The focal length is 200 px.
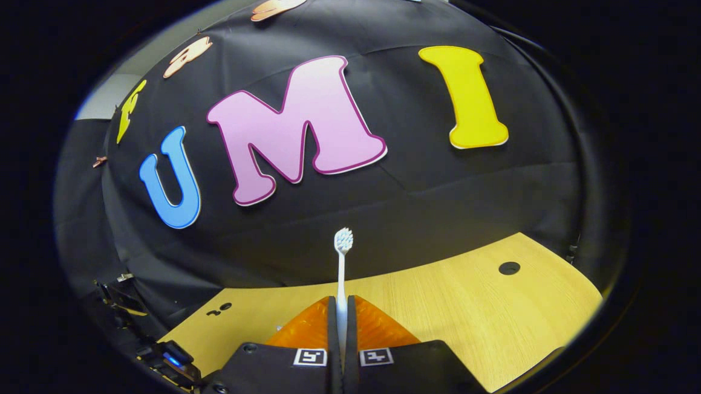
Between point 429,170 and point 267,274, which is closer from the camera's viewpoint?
point 429,170

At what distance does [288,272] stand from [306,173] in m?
0.328

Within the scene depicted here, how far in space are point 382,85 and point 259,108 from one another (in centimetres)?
26.5

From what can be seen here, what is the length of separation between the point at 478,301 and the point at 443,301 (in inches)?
2.91

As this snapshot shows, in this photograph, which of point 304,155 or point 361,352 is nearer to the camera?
point 361,352

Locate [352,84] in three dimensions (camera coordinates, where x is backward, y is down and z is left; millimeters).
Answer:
(-337, -260, -9)

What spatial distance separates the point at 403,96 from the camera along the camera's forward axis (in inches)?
13.20

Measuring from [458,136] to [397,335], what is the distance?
406 mm

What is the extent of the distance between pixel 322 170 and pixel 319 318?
327 millimetres

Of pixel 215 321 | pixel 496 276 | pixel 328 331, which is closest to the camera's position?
pixel 328 331

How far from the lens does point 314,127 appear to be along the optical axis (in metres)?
0.361

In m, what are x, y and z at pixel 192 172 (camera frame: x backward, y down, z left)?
(-0.395, -0.086, 0.424)

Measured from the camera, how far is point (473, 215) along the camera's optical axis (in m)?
0.388

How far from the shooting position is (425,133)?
353 mm

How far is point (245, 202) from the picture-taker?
41.3 cm

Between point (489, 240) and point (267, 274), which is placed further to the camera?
point (267, 274)

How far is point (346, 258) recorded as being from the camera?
457mm

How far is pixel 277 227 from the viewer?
436mm

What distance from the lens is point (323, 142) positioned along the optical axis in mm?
369

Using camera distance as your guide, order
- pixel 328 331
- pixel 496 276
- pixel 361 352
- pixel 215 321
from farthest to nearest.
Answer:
1. pixel 215 321
2. pixel 496 276
3. pixel 328 331
4. pixel 361 352

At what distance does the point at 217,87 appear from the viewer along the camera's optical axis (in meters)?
0.339

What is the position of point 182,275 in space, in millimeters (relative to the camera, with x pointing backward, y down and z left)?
(-529, 365, 715)

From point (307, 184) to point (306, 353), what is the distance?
0.365 m
